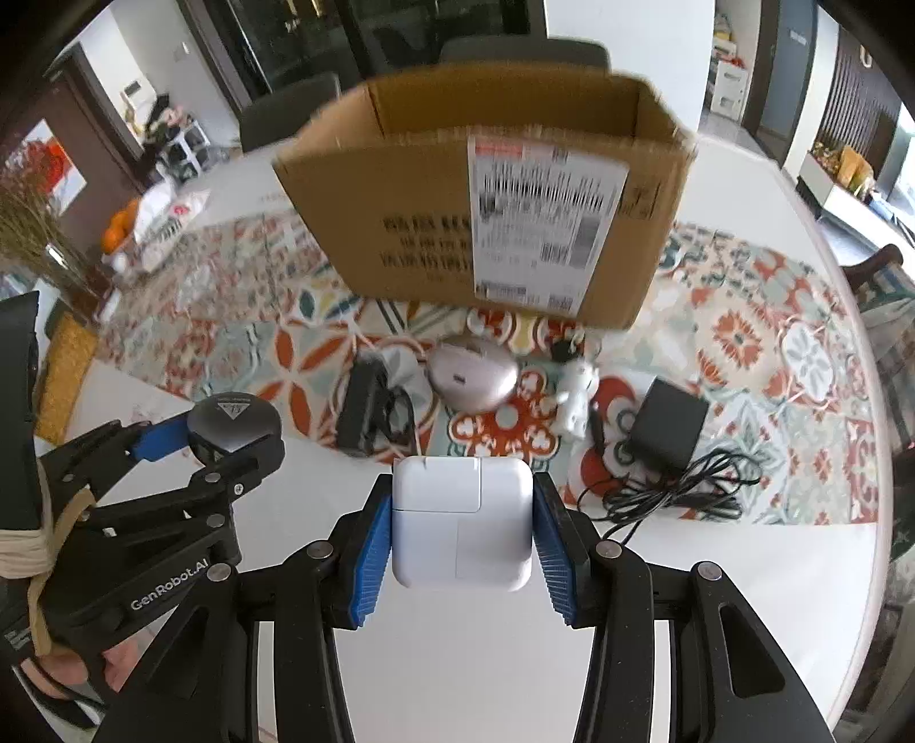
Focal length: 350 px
Edge to edge, how wide is the silver mouse? In cm, please. Answer in JSON.
=> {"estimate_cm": 5.9}
Depth to the white power adapter, please. In cm, please. Answer in JSON.
=> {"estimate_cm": 10.0}
How do the cardboard box and the white figurine compare, which is closer to the camera? Answer in JSON.
=> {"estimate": "cardboard box"}
Not the pixel distance, the real one: how far is the silver mouse seen at (472, 372) from the white figurine seen at (579, 380)? In cm, please. Answer in JSON.
=> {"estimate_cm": 6.7}
How much distance separates the camera from the silver mouse? In cm, please. Answer in JSON.
=> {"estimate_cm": 21.9}
